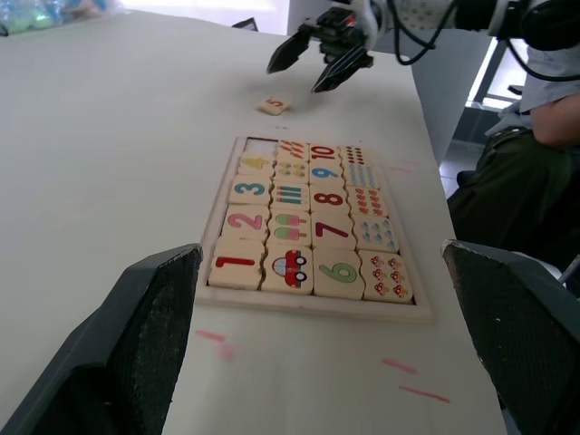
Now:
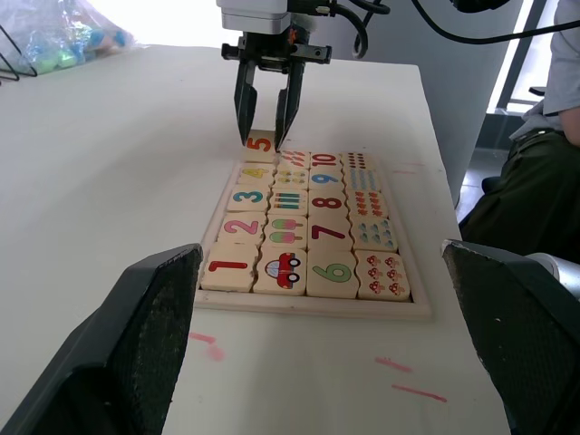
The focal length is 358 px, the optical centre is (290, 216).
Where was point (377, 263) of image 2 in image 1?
[380, 264]
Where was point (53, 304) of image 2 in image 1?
[54, 298]
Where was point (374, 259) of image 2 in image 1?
[378, 260]
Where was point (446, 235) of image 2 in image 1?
[443, 235]
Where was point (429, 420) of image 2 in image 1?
[434, 420]
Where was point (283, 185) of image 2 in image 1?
[283, 177]
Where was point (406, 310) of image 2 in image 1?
[409, 312]
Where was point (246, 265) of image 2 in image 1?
[253, 262]
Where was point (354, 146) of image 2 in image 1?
[351, 139]
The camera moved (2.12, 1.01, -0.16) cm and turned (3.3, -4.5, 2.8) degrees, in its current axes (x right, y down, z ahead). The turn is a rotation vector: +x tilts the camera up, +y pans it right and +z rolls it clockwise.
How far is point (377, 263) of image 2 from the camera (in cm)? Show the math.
Match in image 1: (380, 264)
Lens distortion: small
With the camera's turn undone = (380, 264) rotated by (-3.3, 4.5, -2.8) degrees = (414, 281)
Shift in x = 414 - 377 = 37 px
Pixels from centre = 414 - 290 = 124 px
Depth = (focal length × move right - pixels from centre × move ahead) / shift = (358 × 2.12 - 124 × (-0.16)) / 37 = (758.96 - (-19.84)) / 37 = 778.8 / 37 = 21.0 cm
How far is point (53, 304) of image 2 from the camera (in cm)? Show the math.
Match in image 1: (54, 298)
Lens distortion: small
With the camera's turn undone = (54, 298) rotated by (-3.3, 4.5, -2.8) degrees = (94, 326)
Shift in x = 94 - 53 = 41 px
Pixels from centre = 94 - 290 = -196 px
Depth = (focal length × move right - pixels from centre × move ahead) / shift = (358 × 2.12 - (-196) × (-0.16)) / 41 = (758.96 - 31.36) / 41 = 727.6 / 41 = 17.7 cm
